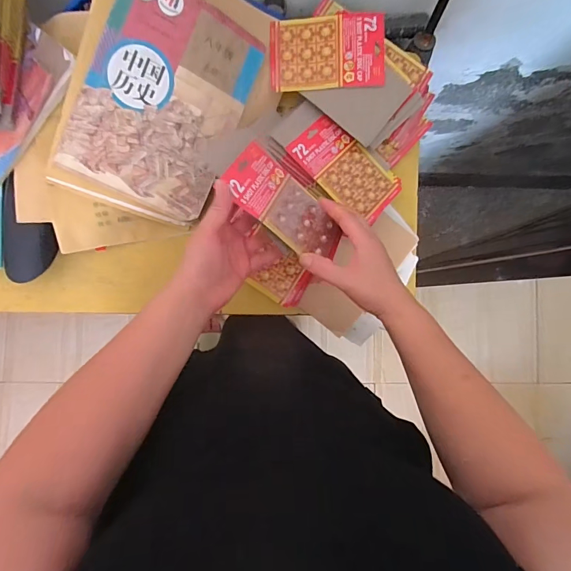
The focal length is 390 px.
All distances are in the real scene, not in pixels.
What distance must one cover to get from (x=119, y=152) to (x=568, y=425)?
66.34 inches

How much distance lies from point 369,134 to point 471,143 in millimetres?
718

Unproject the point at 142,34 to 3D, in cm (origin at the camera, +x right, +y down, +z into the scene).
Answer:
(-17.2, -30.1, 45.5)

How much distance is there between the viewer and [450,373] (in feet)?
1.205

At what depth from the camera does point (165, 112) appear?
48.2cm

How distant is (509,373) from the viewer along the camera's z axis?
144.1cm

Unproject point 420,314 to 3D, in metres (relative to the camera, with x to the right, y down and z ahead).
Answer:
(0.132, 0.028, 0.385)

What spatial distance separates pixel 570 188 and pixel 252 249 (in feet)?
4.829

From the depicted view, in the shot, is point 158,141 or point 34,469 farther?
point 158,141

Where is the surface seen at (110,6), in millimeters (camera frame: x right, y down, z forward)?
(-205, -327, 442)

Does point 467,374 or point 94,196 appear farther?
point 94,196

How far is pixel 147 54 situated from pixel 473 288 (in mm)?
1275

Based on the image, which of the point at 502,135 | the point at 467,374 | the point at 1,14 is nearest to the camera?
the point at 467,374

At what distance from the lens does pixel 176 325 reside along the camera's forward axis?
13.89 inches

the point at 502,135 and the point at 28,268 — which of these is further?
the point at 502,135

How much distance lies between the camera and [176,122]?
0.488 m

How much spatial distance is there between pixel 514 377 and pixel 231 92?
1431 millimetres

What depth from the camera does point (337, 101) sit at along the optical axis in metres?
0.524

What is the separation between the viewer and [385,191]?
0.543 meters

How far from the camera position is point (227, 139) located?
1.690 feet

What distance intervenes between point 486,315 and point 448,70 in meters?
0.948

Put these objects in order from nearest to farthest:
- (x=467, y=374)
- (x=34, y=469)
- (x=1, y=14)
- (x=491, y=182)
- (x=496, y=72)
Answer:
(x=34, y=469)
(x=467, y=374)
(x=1, y=14)
(x=496, y=72)
(x=491, y=182)

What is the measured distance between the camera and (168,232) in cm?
55.6
